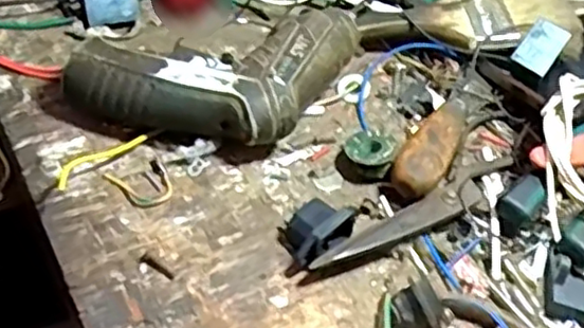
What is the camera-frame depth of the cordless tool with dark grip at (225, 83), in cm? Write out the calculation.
Edges: (61, 83), (360, 41)
True span parallel to the image plane ≈ 17.9 cm
Apparent span = √((360 - 61)² + (83 - 41)²) = 302 px
Focal length ≈ 690 px
Depth = focal length · true span / apparent span = 690 · 17.9 / 302 = 40.9 cm
